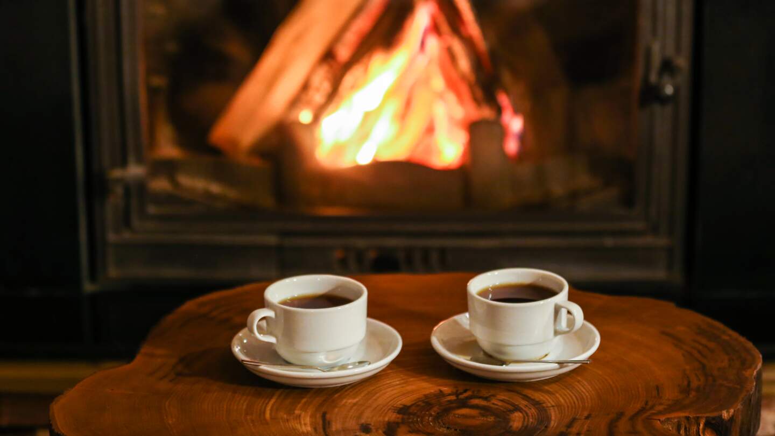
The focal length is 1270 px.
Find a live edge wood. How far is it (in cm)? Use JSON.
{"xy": [424, 387], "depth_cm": 110.3}
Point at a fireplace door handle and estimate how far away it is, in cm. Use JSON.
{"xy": [662, 76], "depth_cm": 180.7}
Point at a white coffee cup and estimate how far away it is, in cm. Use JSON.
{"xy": [312, 323], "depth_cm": 109.2}
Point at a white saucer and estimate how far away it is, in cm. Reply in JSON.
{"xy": [368, 351], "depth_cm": 115.1}
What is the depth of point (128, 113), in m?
1.859
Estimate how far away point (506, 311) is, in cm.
109.9
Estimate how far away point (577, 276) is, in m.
1.880
